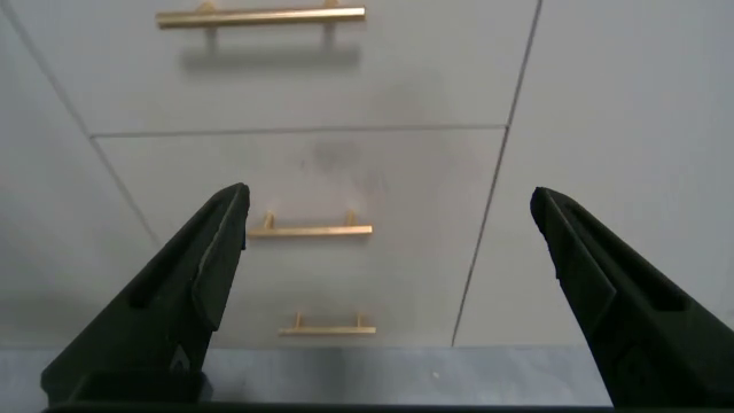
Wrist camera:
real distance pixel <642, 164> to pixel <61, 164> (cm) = 63.9
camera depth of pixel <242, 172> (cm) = 41.3
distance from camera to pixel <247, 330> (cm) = 71.4
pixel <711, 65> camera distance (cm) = 34.0
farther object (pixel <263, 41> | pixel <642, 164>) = pixel <642, 164>
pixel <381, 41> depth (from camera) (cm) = 31.6
